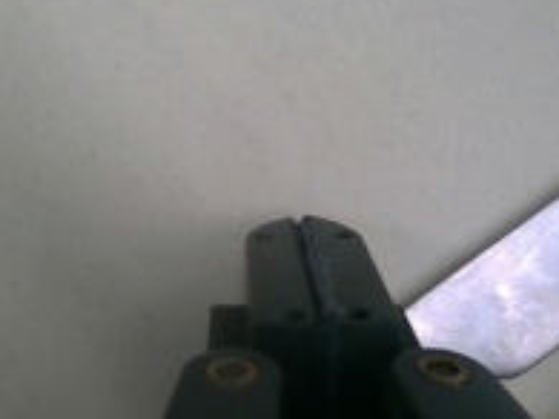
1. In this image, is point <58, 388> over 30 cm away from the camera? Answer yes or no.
no
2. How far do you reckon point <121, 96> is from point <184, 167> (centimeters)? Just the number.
1.8
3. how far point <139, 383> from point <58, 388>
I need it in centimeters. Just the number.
1.5
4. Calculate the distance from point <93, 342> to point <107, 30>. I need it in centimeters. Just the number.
5.8
